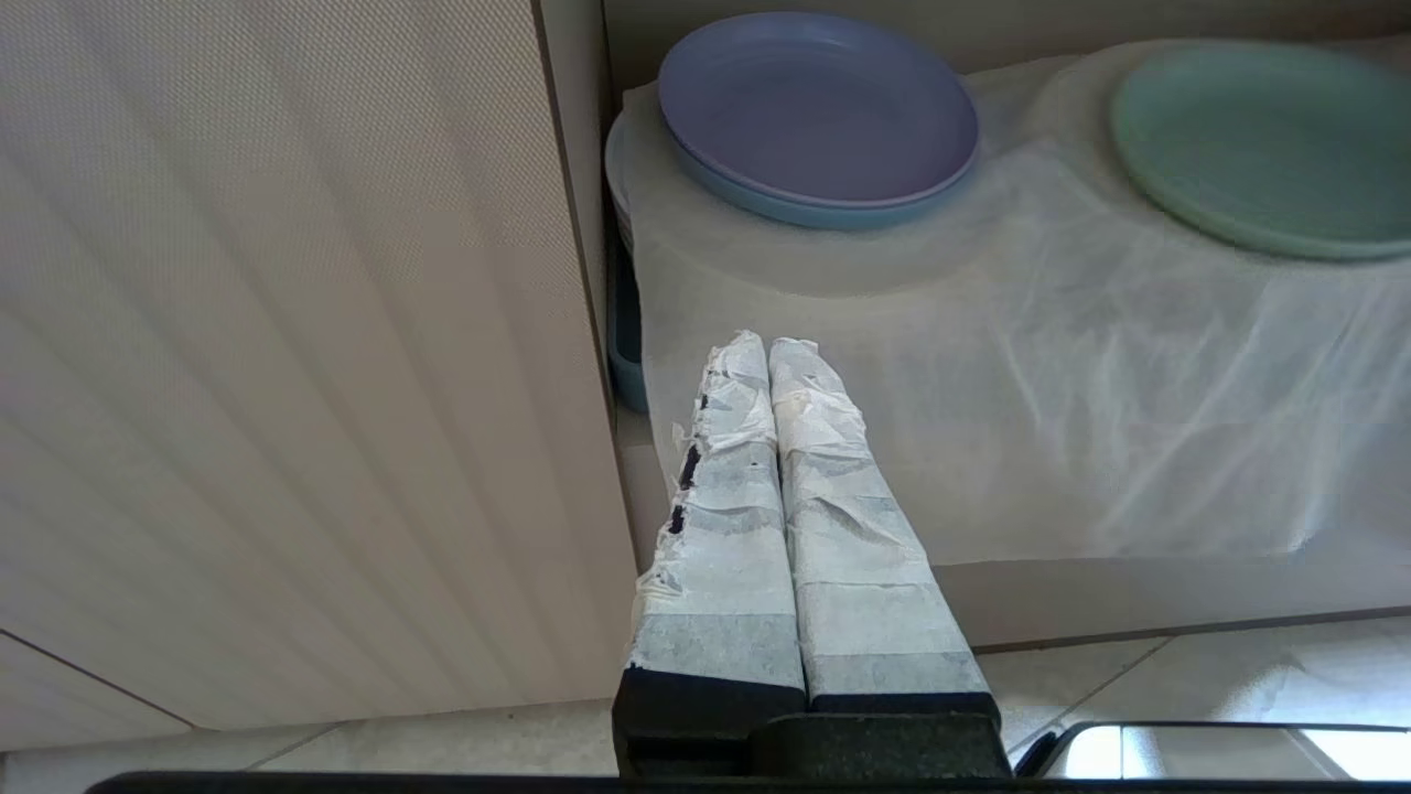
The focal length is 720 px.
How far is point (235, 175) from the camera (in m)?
0.243
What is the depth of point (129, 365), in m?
0.312
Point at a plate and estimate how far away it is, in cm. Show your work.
Position in the image: (816, 108)
Endpoints: (659, 93), (977, 126)
Apparent span = √((977 − 659)² + (126 − 93)²) = 320 px
True span ≈ 19.6 cm
Depth = focal length × true span / apparent span = 720 × 19.6 / 320 = 44.1 cm
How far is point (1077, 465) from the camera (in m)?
0.408
